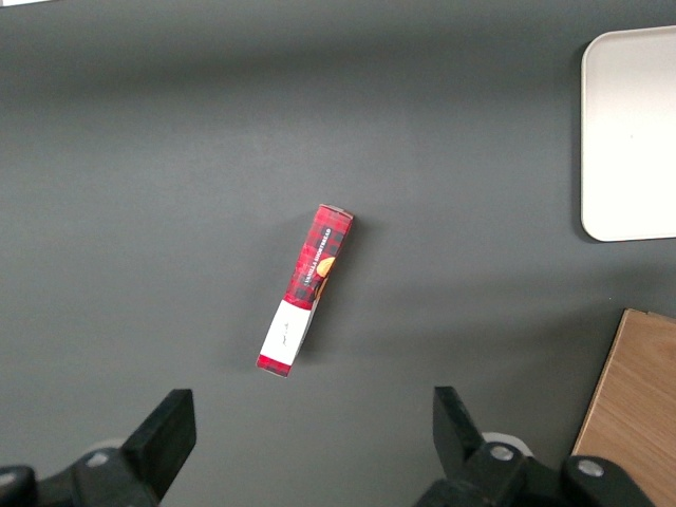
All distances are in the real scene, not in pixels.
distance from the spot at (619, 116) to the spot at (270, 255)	48.0cm
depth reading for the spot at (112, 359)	58.1cm
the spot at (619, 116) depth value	51.4cm
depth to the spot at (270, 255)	55.3cm
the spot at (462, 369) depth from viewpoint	56.8cm
